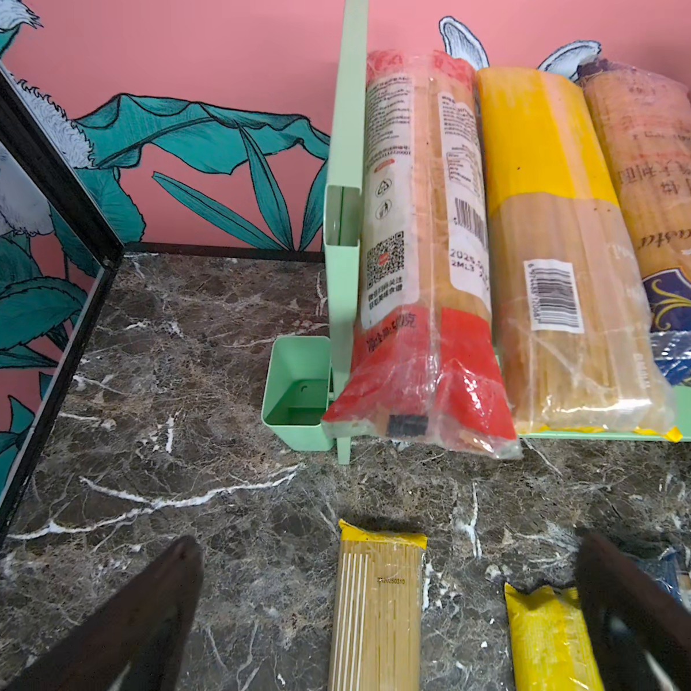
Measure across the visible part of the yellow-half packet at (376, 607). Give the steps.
Physical span ≈ 8.0 cm
Endpoints: (335, 605), (421, 611)
Span in the image = √((421 - 335)² + (611 - 605)²) = 86 px
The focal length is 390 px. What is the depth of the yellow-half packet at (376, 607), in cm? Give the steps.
Depth = focal length · physical span / span in the image = 390 · 8.0 / 86 = 36.3 cm
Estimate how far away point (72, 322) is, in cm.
55.1
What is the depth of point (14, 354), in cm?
45.6
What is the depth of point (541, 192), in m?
0.220
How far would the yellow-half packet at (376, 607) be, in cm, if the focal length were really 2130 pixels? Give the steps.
Depth = focal length · physical span / span in the image = 2130 · 8.0 / 86 = 198.1 cm
